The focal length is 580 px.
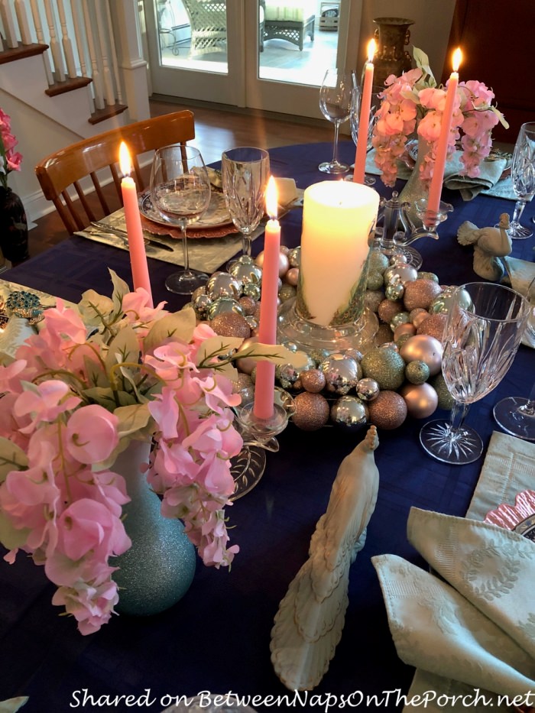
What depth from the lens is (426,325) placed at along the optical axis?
0.76m

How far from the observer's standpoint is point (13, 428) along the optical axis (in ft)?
1.22

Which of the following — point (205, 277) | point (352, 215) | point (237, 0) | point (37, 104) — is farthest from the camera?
point (237, 0)

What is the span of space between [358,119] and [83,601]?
122 centimetres

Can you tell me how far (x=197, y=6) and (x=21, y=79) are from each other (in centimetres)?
192

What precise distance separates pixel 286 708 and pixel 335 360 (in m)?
0.37

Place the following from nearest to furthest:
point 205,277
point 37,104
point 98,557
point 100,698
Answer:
1. point 98,557
2. point 100,698
3. point 205,277
4. point 37,104

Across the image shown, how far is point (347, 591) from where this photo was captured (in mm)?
514

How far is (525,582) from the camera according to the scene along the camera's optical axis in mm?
484

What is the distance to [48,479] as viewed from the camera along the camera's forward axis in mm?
315

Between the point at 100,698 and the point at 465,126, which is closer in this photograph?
the point at 100,698

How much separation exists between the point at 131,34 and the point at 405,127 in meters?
2.56

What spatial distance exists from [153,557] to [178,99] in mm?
4381

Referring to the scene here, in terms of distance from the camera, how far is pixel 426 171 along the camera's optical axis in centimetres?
104

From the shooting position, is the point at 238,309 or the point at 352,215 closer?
the point at 352,215

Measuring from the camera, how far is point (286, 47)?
378 cm

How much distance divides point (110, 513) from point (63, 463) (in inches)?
1.6

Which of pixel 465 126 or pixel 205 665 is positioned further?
pixel 465 126

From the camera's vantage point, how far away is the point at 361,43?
349cm

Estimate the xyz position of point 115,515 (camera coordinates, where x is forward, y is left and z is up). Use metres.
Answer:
(0.34, 0.09, -0.09)

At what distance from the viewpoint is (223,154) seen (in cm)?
92

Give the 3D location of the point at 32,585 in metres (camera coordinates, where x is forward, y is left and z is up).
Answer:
(0.53, 0.22, -0.21)

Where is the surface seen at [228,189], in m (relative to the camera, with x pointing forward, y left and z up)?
(0.86, 0.06, 0.25)
